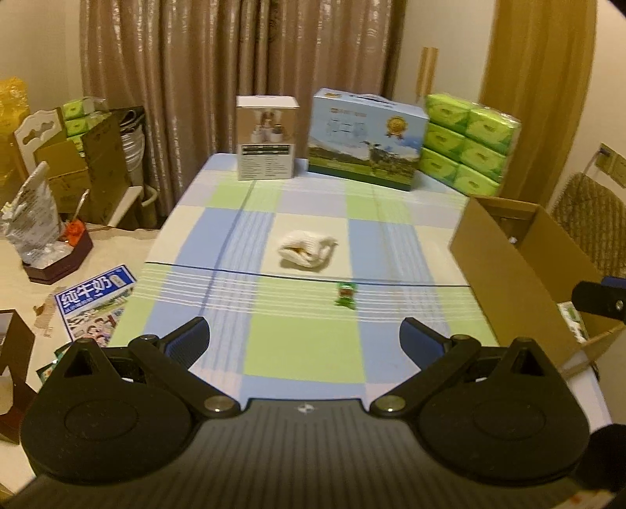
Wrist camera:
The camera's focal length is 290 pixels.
Please determine how far apart the checked tablecloth located at (305, 352) and the small green packet located at (345, 296) are. (Unit: centimetres) Just the number.
11.6

What distance separates the white product box located at (267, 138) from the open cardboard box located at (520, 270)? (Unit: centimetres) Just the number.
55.1

Estimate the distance from the camera to the milk leaflet located at (96, 302). (Unit: centimetres) Just the number.
54.3

So how far away from us is the open cardboard box located at (520, 270) in this picture? (Unit: centimetres) Just the number.
32.7

Which of these two is further from the camera: pixel (408, 163), pixel (191, 268)?
pixel (408, 163)

Report the depth value at the checked tablecloth located at (305, 352). (Unit: centimetres) Just the number.
35.1

So how far away from us is the small green packet located at (345, 296) in this picture? (Unit: centimetres) Just the number.
43.1

